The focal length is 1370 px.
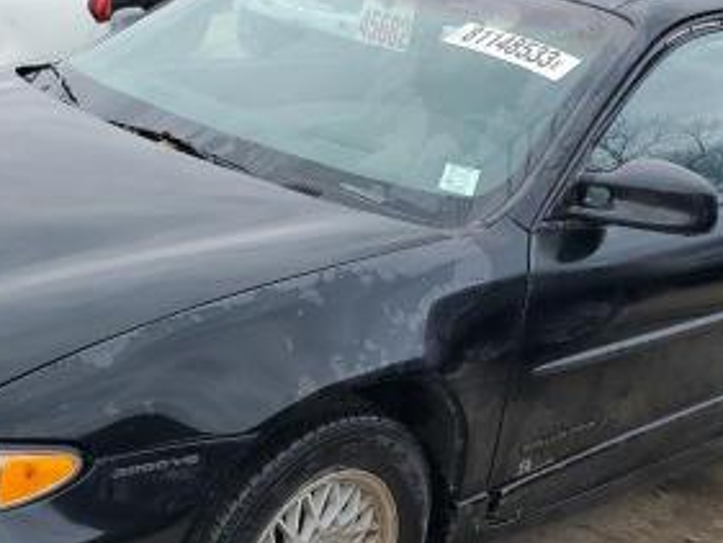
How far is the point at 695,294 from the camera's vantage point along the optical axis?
3487mm

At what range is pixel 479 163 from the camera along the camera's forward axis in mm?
3155

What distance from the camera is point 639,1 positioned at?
3523 mm

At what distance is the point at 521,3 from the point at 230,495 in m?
1.62

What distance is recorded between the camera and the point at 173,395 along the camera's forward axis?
7.79ft

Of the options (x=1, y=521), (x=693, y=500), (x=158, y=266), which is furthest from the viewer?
(x=693, y=500)

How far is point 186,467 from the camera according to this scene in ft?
7.79

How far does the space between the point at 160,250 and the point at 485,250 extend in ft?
2.34

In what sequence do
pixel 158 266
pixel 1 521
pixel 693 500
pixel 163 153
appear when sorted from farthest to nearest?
pixel 693 500
pixel 163 153
pixel 158 266
pixel 1 521

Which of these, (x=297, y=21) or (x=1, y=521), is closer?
(x=1, y=521)

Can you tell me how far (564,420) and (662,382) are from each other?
396 mm

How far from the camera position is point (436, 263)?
286 cm

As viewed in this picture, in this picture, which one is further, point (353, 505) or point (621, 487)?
point (621, 487)

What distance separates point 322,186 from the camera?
10.2 feet

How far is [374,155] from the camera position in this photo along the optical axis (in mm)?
3222

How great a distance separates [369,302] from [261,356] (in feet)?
0.99

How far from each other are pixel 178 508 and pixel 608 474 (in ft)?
4.82

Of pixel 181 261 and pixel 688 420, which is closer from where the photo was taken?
pixel 181 261

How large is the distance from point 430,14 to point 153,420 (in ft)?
5.26

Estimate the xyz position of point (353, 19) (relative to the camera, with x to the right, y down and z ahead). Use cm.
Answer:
(-2, -66, 363)

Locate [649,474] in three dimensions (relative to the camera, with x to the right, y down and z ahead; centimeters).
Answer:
(75, 54, 370)

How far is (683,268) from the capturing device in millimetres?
3423

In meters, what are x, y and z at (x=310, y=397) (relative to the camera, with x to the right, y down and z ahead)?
(-0.10, 0.23, 2.54)
